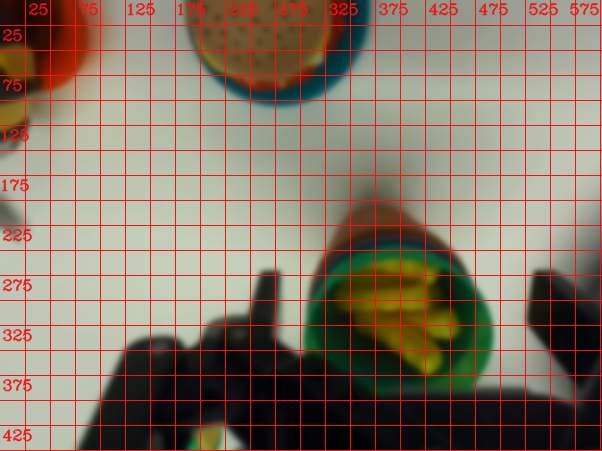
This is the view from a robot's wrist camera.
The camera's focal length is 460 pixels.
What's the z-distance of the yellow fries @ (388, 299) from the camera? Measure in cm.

22.2

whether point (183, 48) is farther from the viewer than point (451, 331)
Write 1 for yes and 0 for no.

1

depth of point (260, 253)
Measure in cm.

31.2

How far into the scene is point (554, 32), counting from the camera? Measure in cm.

24.7

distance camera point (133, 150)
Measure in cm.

29.4

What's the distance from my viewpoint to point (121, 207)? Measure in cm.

31.0

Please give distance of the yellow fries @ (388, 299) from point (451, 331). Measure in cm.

3.2

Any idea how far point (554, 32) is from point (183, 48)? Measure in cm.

20.7

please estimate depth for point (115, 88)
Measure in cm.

28.2

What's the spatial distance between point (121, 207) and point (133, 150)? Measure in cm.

4.1

